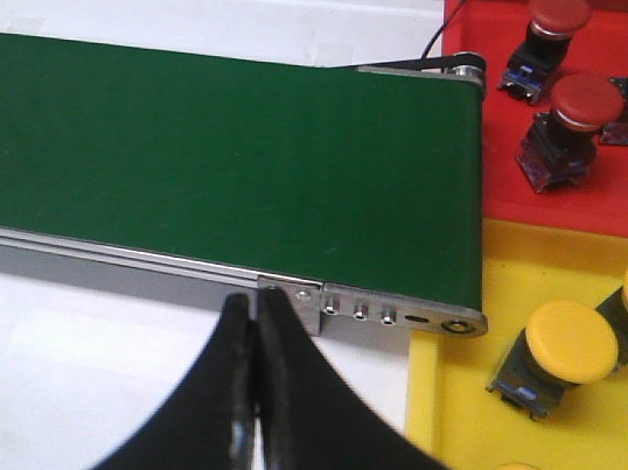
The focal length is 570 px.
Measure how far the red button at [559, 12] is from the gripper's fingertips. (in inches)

13.9

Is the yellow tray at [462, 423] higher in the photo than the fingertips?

no

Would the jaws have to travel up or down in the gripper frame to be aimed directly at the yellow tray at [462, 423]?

down

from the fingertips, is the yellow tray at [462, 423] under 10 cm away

no

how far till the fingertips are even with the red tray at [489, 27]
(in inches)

15.6

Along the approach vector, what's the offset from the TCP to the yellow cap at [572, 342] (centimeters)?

11.9

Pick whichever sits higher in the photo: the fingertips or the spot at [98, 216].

the spot at [98, 216]

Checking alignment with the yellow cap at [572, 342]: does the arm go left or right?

right

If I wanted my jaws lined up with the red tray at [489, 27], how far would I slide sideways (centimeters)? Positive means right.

19.2

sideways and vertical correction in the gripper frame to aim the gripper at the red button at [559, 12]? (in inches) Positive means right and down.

[7.6, -1.6]

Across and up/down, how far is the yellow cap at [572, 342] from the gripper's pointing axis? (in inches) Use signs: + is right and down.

[5.5, 3.4]

